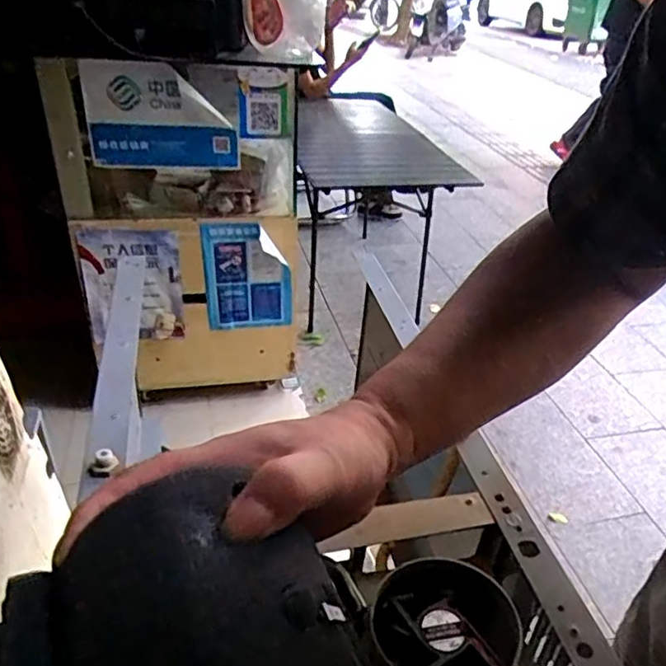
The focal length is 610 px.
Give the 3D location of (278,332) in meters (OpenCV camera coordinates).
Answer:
(-0.141, -0.001, 1.608)

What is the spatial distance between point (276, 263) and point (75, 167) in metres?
0.461

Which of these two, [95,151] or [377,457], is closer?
[377,457]

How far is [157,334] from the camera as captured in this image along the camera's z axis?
4.936 feet

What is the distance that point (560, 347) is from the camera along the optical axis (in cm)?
39.6

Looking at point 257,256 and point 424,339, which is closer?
point 424,339

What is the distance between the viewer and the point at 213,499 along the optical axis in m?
0.258

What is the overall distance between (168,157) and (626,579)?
141.0 centimetres

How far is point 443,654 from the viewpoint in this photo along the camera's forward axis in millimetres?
358

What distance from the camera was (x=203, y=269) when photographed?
1456 millimetres

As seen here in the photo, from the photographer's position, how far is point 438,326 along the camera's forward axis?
1.308 feet

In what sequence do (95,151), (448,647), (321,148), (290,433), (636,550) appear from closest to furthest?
(290,433) → (448,647) → (95,151) → (636,550) → (321,148)

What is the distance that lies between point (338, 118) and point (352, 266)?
23.68 inches

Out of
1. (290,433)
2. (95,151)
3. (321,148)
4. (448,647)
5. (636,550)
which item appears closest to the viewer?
(290,433)

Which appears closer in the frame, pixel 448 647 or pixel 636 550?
pixel 448 647

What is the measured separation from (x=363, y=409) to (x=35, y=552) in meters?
0.720

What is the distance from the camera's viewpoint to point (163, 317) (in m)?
1.493

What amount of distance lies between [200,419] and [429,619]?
127.4 centimetres

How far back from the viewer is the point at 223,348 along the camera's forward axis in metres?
1.574

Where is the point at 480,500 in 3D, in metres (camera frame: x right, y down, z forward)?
(0.108, 0.123, 0.439)

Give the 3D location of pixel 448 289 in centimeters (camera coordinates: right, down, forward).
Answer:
(50.8, -18.9, 264.1)

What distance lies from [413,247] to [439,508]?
8.187 ft

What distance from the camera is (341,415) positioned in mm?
332
